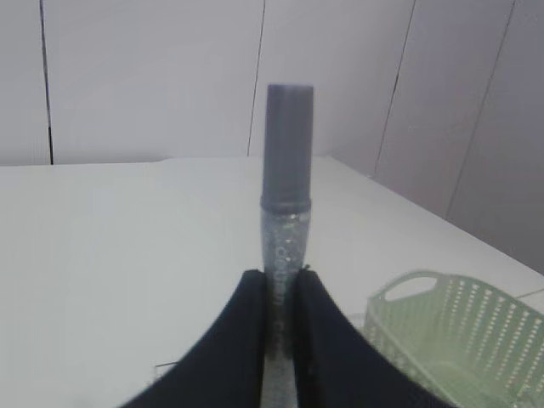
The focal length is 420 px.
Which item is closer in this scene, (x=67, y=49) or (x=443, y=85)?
(x=67, y=49)

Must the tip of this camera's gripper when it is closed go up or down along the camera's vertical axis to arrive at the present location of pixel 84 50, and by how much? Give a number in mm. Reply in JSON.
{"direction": "up", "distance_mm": 282}

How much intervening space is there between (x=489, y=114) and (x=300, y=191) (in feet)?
4.116

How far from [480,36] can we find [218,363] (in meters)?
1.263

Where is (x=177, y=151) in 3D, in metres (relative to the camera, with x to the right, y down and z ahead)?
(-0.204, -0.083, 0.894)

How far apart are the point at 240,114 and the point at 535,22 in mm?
796

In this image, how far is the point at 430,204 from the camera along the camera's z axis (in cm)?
129.9

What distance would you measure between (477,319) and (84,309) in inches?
15.16

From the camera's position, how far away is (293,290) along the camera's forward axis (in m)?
0.111

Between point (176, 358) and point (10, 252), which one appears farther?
point (10, 252)

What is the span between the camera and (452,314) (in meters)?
0.412

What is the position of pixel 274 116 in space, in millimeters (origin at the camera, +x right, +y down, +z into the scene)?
(0, -19, 108)

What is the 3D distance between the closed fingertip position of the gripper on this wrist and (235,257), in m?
0.438

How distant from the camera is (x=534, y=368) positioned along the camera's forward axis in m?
0.364

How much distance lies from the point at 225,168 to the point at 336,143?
1.095 feet

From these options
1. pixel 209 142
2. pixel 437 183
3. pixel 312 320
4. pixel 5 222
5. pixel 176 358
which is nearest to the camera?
pixel 312 320

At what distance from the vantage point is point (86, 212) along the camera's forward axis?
610 mm

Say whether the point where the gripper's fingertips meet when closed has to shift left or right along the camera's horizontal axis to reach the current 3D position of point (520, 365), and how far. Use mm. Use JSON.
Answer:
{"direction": "right", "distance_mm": 217}

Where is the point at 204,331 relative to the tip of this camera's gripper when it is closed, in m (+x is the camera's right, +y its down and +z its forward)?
(-0.070, 0.109, 0.299)

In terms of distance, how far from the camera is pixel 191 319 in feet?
1.419

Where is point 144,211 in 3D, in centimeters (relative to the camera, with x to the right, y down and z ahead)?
(-19.6, 3.2, 64.0)

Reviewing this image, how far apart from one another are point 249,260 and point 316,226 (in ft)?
0.527

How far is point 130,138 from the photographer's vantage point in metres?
0.843

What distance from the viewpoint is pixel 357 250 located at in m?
0.618

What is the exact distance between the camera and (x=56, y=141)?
2.594 feet

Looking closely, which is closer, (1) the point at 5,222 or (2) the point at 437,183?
(1) the point at 5,222

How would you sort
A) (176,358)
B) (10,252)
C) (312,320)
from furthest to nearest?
1. (10,252)
2. (176,358)
3. (312,320)
